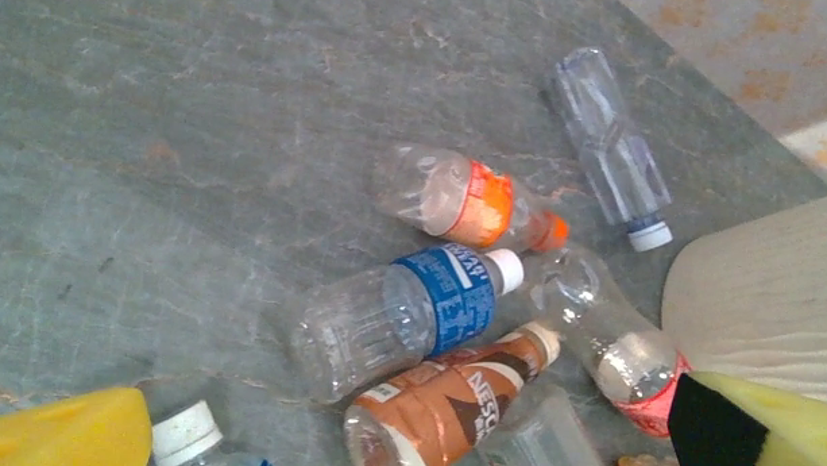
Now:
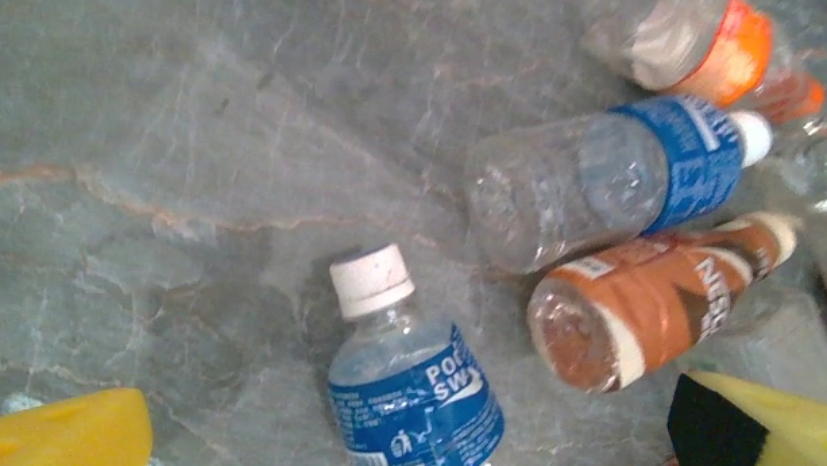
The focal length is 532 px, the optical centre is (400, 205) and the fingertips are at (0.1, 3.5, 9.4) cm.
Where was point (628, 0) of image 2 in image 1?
[398, 175]
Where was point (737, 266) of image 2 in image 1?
[506, 373]
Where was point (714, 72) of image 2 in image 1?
[471, 223]
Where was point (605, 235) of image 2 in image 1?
[393, 364]
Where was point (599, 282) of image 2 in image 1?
[387, 405]
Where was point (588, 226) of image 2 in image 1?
[376, 359]
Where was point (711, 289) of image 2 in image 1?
[480, 397]
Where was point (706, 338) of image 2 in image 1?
[484, 436]
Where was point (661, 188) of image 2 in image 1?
[431, 322]
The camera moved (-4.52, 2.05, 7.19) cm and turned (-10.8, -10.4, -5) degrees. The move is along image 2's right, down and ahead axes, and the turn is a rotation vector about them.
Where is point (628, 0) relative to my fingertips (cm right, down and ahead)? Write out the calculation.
Match in image 1: (398, 175)
Lens distortion: small
With the camera's turn undone = (398, 175) rotated by (10.8, 10.4, 5) degrees = (504, 75)
Parallax in x = 504 − 628 = -124 px
Pixels from centre = 504 − 400 = 104 px
Depth = (focal length × move right − pixels from centre × move ahead) / parallax = (532 × (-4.52) − 104 × 7.19) / (-124) = (-2404.64 − 747.76) / (-124) = -3152.4 / (-124) = 25.4 cm
Right of the camera = (x − centre x) × depth / focal length = (628 − 400) × 25.4 / 532 = 10.9 cm
Down from the camera = (y − centre y) × depth / focal length = (0 − 205) × 25.4 / 532 = -9.8 cm
Offset = (right, down, depth) − fingertips = (10.9, -9.8, 25.4) − (0.1, 3.5, 9.4) = (10.8, -13.3, 16.0) cm
Between the fingers? no
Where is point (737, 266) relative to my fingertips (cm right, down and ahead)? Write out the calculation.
Match in image 1: (506, 373)
Lens distortion: small
With the camera's turn undone = (506, 373) rotated by (10.8, 10.4, 5) degrees = (593, 286)
Parallax in x = 593 − 737 = -144 px
Pixels from centre = 593 − 400 = 193 px
Depth = (focal length × move right − pixels from centre × move ahead) / parallax = (532 × (-4.52) − 193 × 7.19) / (-144) = (-2404.64 − 1387.67) / (-144) = -3792.31 / (-144) = 26.3 cm
Right of the camera ≈ 16.8 cm
Down from the camera ≈ 3.1 cm
Offset = (right, down, depth) − fingertips = (16.8, 3.1, 26.3) − (0.1, 3.5, 9.4) = (16.7, -0.4, 16.9) cm
Between the fingers? no
